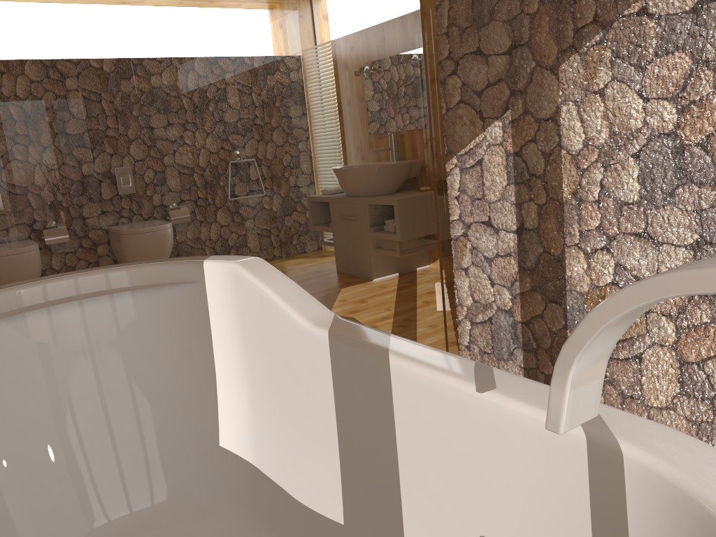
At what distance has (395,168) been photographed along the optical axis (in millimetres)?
4158

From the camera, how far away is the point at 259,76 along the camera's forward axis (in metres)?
5.15

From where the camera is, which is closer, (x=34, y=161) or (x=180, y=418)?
(x=180, y=418)

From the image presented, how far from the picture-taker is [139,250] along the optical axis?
431cm

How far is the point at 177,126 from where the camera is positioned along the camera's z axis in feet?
15.8

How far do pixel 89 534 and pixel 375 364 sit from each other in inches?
36.7

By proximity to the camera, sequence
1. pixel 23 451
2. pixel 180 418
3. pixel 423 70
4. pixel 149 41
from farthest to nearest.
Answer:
1. pixel 149 41
2. pixel 423 70
3. pixel 180 418
4. pixel 23 451

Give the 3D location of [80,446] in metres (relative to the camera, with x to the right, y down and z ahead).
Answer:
(-0.71, 0.45, 1.58)

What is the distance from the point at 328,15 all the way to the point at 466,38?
11.1 feet

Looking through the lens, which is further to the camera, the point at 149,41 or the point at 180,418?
the point at 149,41

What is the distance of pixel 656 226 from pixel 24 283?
5.49 feet

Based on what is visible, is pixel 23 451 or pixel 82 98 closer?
pixel 23 451

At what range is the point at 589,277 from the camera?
192 cm

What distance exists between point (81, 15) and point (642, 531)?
4.77 meters

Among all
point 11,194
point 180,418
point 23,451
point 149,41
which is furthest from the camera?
point 149,41

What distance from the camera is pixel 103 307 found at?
1640mm

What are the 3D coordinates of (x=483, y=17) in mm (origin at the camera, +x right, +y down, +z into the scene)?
(416, -831, 2056)

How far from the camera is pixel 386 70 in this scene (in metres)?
4.47

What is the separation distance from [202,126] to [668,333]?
404 cm

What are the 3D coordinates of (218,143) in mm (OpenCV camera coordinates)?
(-1127, -1009, 5011)

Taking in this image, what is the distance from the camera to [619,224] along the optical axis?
1794 mm

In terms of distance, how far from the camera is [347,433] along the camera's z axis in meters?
1.21

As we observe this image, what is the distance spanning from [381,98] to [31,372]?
11.6 feet
